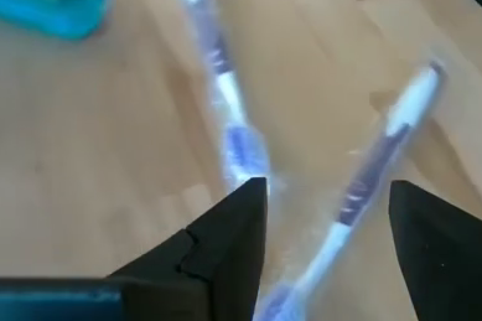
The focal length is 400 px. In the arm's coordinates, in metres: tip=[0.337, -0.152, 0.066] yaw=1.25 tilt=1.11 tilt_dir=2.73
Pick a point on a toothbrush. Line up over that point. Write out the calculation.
Toothbrush: at (280, 316)
Spot straight below the gripper: (296, 281)
Offset right in the image ≈ -0.006 m
Offset up in the image ≈ -0.014 m
Image right, in the arm's axes = (cos(yaw), sin(yaw)) = (cos(1.25), sin(1.25)) = (0.315, 0.949)
Image up, in the arm's axes = (-sin(yaw), cos(yaw)) = (-0.949, 0.315)
Move = offset right × image right + offset up × image up = -0.006 × (0.315, 0.949) + (-0.014) × (-0.949, 0.315) = (0.011, -0.010) m
New position = tip + move = (0.337, -0.152) + (0.011, -0.010) = (0.348, -0.162) m
Distance to move = √(0.011² + (-0.010)²) = 0.015 m
Lined up already (within 0.02 m)? 0.015 < 0.02, so yes
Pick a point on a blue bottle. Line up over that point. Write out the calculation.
Blue bottle: at (43, 0)
Spot straight below the gripper: (296, 281)
Offset right in the image ≈ -0.126 m
Offset up in the image ≈ 0.113 m
Image right, in the arm's axes = (cos(yaw), sin(yaw)) = (cos(1.25), sin(1.25)) = (0.315, 0.949)
Image up, in the arm's axes = (-sin(yaw), cos(yaw)) = (-0.949, 0.315)
Move = offset right × image right + offset up × image up = -0.126 × (0.315, 0.949) + 0.113 × (-0.949, 0.315) = (-0.147, -0.084) m
New position = tip + move = (0.337, -0.152) + (-0.147, -0.084) = (0.190, -0.236) m
Distance to move = √((-0.147)² + (-0.084)²) = 0.169 m
Lined up already (within 0.02 m)? 0.169 ≥ 0.02, so no
